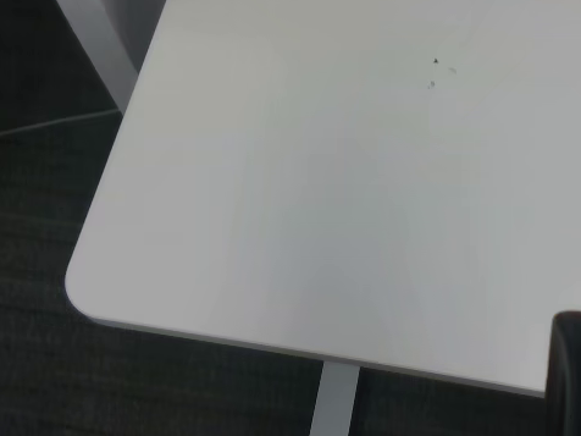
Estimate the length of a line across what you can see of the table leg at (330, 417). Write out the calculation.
Physical size ≈ 6.6 cm
Edge pixels: (314, 415), (350, 421)
Size in the image = sqrt((350 - 314)^2 + (421 - 415)^2) = 36 px
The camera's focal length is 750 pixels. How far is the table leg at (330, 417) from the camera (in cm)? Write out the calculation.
Depth = focal length * physical size / size in the image = 750 * 6.6 / 36 = 137.5 cm
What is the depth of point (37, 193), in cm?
159.0
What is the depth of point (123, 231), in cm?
51.5
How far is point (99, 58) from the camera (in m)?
0.620
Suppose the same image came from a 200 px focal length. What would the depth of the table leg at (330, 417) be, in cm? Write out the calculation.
Depth = focal length * physical size / size in the image = 200 * 6.6 / 36 = 36.7 cm
